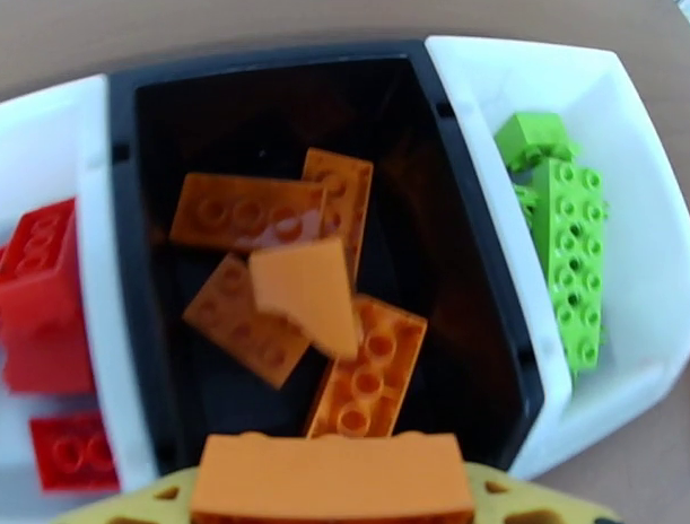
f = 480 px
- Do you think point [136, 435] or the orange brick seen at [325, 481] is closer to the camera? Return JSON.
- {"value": "orange brick seen at [325, 481]"}
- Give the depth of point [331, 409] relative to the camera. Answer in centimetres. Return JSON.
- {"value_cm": 17.7}
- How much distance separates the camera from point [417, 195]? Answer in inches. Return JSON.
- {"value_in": 7.2}
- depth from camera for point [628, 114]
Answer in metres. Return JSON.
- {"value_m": 0.194}
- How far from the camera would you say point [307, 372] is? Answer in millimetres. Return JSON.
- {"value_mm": 199}
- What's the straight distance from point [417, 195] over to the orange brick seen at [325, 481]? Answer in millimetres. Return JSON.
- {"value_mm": 134}
